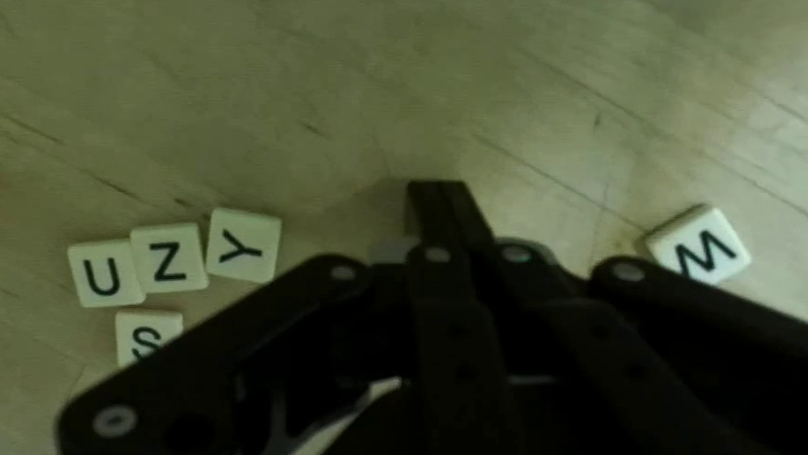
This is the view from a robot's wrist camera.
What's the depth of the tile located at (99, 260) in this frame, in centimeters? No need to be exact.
19cm.
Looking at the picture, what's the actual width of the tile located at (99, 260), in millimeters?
18mm.
